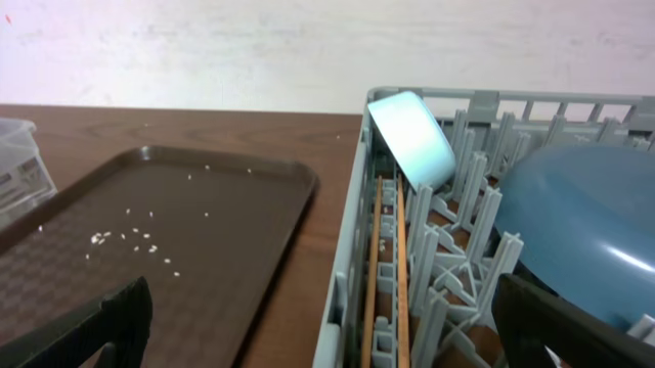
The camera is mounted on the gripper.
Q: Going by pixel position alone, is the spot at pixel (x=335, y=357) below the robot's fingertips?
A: yes
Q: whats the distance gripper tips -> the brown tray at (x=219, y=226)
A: 29.3 cm
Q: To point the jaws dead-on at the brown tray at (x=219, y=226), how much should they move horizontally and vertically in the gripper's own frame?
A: 11.7 cm to the left and 12.4 cm down
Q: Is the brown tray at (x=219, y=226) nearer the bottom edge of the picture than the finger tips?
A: no
